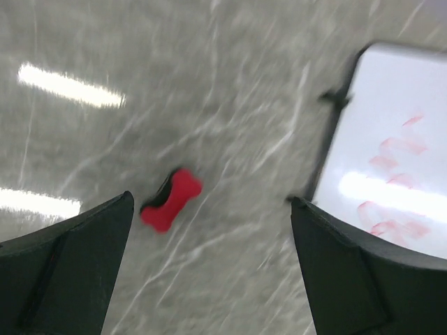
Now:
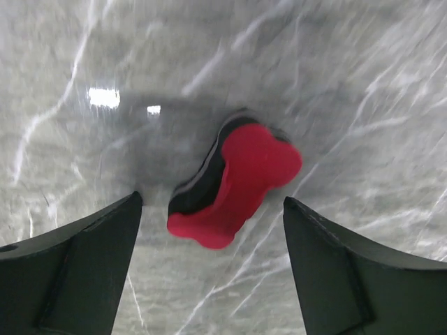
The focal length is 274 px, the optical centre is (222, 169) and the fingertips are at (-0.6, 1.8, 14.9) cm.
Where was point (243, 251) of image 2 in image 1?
[171, 246]
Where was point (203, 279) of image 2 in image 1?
[145, 269]
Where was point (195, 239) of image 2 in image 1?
[155, 227]
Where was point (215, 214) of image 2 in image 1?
[164, 209]
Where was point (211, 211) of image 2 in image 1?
[163, 207]
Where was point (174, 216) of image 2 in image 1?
[147, 208]
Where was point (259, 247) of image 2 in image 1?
[180, 243]
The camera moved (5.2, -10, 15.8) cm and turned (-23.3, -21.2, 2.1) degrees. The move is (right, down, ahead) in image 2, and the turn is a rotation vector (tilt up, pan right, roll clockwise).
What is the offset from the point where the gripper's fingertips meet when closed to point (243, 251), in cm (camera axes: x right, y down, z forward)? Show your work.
Match in image 1: (171, 246)
Lens distortion: small
Corrected for the turn = (171, 246) rotated by (23.3, 21.2, -2.1) degrees = (276, 131)
Shift in y = 131 - 251 = -120 px
Pixels from centre = 131 - 169 = -38 px
Depth = (focal length × move down - pixels from centre × move ahead) / shift = (274 × (-10) - (-38) × 15.8) / (-120) = (-2740 - (-600.4)) / (-120) = -2139.6 / (-120) = 17.8 cm
Right of the camera = (x - centre x) × depth / focal length = (243 - 222) × 17.8 / 274 = 1.4 cm
Down from the camera = (y - centre y) × depth / focal length = (251 - 169) × 17.8 / 274 = 5.3 cm
From the fingertips = (right, down, depth) - fingertips = (1.4, 5.3, 17.8) - (-0.6, 1.8, 14.9) = (2.0, 3.5, 2.9) cm
Would the fingertips close on that exact spot? no
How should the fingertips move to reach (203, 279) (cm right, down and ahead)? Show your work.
Match in image 1: (145, 269)
Lens distortion: small
Corrected for the turn = (145, 269) rotated by (23.3, 21.2, -2.1) degrees = (253, 152)
Shift in y = 152 - 279 = -127 px
Pixels from centre = 152 - 169 = -17 px
Depth = (focal length × move down - pixels from centre × move ahead) / shift = (274 × (-10) - (-17) × 15.8) / (-127) = (-2740 - (-268.6)) / (-127) = -2471.4 / (-127) = 19.5 cm
Right of the camera = (x - centre x) × depth / focal length = (203 - 222) × 19.5 / 274 = -1.4 cm
Down from the camera = (y - centre y) × depth / focal length = (279 - 169) × 19.5 / 274 = 7.8 cm
From the fingertips = (right, down, depth) - fingertips = (-1.4, 7.8, 19.5) - (-0.6, 1.8, 14.9) = (-0.8, 6.0, 4.6) cm
Would the fingertips close on that exact spot? no
